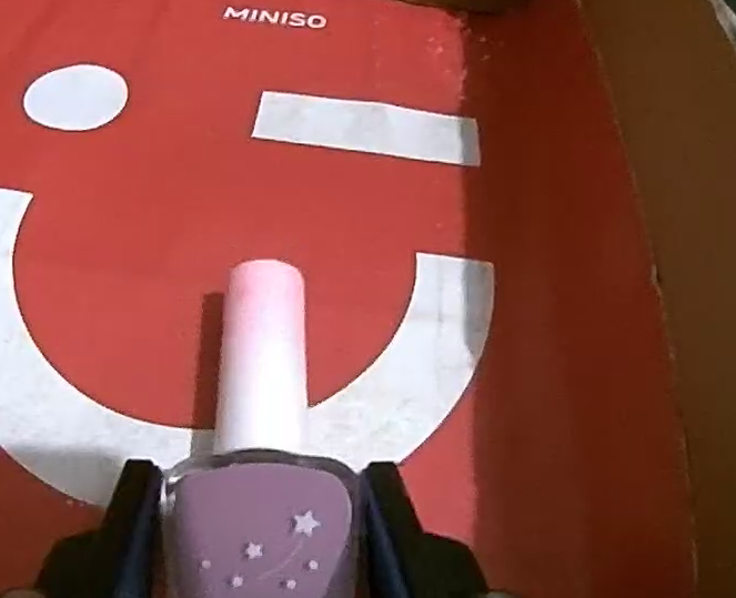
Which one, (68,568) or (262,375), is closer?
(68,568)

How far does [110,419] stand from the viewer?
0.130 m

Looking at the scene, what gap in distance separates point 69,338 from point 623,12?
164mm

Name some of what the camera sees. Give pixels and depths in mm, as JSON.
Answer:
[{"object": "square purple nail polish bottle", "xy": [255, 556], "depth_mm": 101}]

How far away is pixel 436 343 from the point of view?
0.507ft

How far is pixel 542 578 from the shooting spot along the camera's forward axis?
0.401ft

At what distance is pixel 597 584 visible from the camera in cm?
11.6

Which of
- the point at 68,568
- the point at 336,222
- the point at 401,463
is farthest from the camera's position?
the point at 336,222

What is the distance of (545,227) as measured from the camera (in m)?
0.171

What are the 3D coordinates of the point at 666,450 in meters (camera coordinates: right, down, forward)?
(0.057, 0.028, 0.118)

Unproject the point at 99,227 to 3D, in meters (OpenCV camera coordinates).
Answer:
(-0.066, -0.018, 0.159)

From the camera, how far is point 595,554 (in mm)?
120

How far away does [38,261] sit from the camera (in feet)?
0.490

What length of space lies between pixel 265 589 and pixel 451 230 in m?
0.106

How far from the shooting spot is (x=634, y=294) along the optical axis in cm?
14.1

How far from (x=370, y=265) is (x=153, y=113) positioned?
0.080 metres

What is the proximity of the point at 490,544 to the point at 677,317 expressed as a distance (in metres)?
0.058

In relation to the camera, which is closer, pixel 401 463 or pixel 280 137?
pixel 401 463
